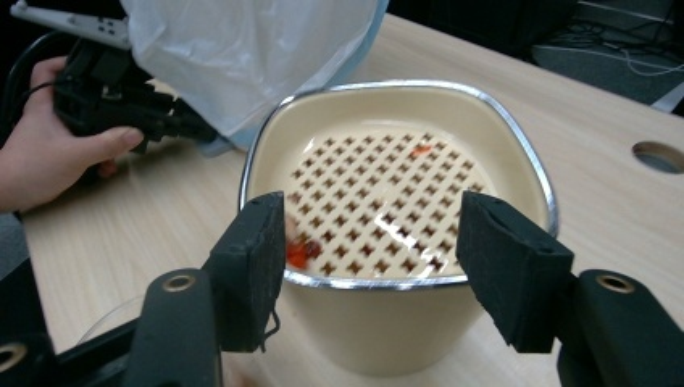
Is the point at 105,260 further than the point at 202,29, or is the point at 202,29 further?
the point at 105,260

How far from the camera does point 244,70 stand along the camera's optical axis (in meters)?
0.290

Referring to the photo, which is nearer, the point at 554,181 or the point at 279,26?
the point at 279,26

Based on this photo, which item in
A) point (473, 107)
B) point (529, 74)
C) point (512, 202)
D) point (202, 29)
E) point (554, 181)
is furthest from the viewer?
point (529, 74)

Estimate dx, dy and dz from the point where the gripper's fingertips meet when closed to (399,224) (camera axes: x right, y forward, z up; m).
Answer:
(0.021, 0.070, -0.010)

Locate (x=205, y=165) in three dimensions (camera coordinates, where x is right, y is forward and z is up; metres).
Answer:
(-0.147, 0.380, 0.030)

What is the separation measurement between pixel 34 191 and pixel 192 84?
170 millimetres

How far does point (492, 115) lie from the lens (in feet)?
0.662

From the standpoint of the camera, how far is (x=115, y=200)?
0.350 meters

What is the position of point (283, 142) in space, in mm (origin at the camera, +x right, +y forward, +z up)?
(-35, 213, 31)

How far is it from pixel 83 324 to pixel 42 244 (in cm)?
10.8

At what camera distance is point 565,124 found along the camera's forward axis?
39.2 cm

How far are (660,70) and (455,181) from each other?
2.080 m

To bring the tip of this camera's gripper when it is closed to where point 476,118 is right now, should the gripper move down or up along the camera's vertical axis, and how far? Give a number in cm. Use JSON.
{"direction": "up", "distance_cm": 5.1}

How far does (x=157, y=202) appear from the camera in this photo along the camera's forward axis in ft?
1.136

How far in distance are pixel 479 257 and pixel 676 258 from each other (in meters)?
0.295

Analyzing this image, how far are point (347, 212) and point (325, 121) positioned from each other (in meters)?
0.071

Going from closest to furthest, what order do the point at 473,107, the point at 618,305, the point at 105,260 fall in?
the point at 618,305 < the point at 473,107 < the point at 105,260

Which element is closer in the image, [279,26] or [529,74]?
[279,26]

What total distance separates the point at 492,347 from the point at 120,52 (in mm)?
370

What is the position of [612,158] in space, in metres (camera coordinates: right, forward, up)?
(0.275, 0.353, 0.035)

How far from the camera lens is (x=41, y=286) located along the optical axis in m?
0.289

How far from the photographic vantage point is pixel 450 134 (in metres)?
0.223

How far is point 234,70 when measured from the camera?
11.45 inches

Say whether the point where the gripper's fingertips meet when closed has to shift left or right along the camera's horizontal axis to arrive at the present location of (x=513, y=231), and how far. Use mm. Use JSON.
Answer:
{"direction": "right", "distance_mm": 30}

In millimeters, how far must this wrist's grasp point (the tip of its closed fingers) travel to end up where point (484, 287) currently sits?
41

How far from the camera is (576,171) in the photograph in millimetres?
343
